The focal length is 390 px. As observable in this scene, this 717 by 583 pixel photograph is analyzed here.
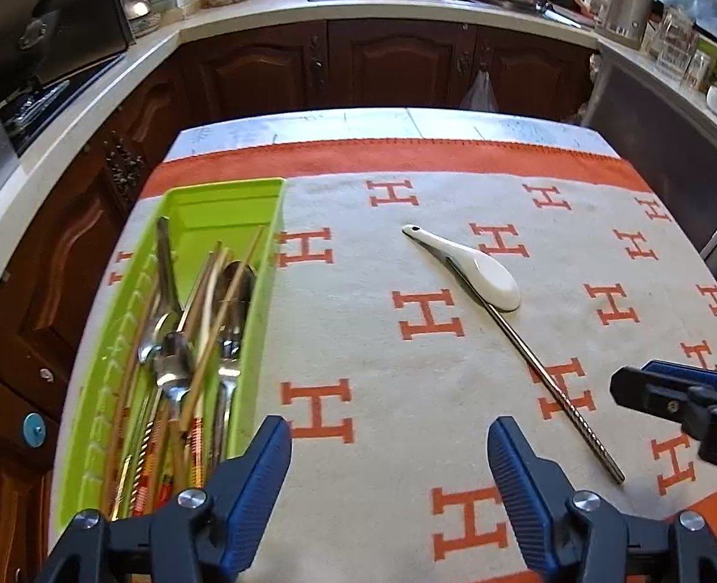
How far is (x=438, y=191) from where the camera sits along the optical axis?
0.38 m

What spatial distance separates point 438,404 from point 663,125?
0.88 m

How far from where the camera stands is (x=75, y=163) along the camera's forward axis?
0.40m

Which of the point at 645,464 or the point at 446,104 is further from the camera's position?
the point at 446,104

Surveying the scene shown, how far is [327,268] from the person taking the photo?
0.32 metres

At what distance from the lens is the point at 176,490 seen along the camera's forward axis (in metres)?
0.19

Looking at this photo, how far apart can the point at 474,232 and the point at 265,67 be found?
761 mm

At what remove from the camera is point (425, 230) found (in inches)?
13.22

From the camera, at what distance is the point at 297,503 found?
20.2cm

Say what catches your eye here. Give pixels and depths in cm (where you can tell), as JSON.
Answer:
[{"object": "white ceramic spoon", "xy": [481, 272], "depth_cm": 29.1}, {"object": "lime-green utensil tray", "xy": [212, 203], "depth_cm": 33.5}, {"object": "single metal chopstick", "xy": [562, 397], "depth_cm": 23.7}, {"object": "stove", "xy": [30, 103]}]

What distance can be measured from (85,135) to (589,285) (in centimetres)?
62.7

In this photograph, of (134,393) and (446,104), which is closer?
(134,393)

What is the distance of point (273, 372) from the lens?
0.26 metres

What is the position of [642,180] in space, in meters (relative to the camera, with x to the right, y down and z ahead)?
(0.411, -0.175, 0.435)

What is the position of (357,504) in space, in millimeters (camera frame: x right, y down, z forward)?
(-2, 125, 202)

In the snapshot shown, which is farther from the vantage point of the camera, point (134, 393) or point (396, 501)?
point (134, 393)

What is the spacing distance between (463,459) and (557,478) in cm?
15.2

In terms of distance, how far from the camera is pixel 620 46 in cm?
74.2
